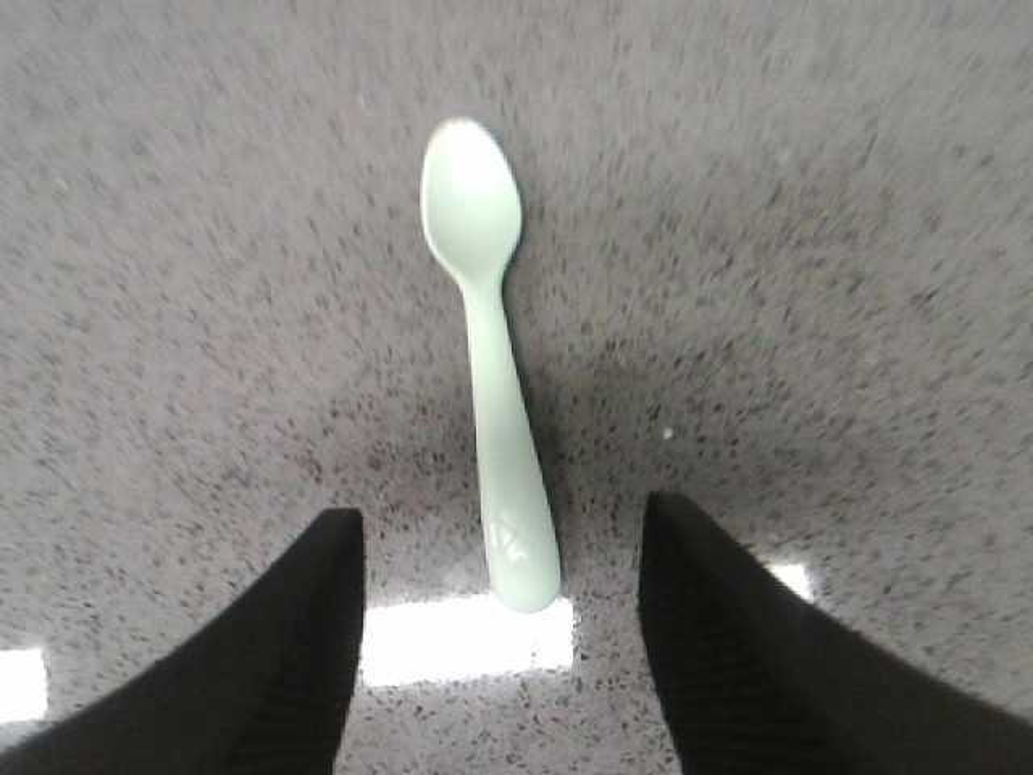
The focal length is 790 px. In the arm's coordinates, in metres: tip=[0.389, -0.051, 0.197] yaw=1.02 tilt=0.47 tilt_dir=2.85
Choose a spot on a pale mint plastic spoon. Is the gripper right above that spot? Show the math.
Pale mint plastic spoon: at (468, 186)
Where the gripper would land: (544, 485)
Offset right in the picture ≈ -0.025 m
Offset up in the picture ≈ 0.096 m
Picture right, in the arm's axes = (cos(yaw), sin(yaw)) = (cos(1.02), sin(1.02)) = (0.523, 0.852)
Picture up, in the arm's axes = (-sin(yaw), cos(yaw)) = (-0.852, 0.523)
Move = offset right × picture right + offset up × picture up = -0.025 × (0.523, 0.852) + 0.096 × (-0.852, 0.523) = (-0.095, 0.029) m
New position = tip + move = (0.389, -0.051) + (-0.095, 0.029) = (0.294, -0.022) m
Distance to move = √((-0.095)² + 0.029²) = 0.099 m
Lined up (within 0.02 m)? 0.099 ≥ 0.02, so no
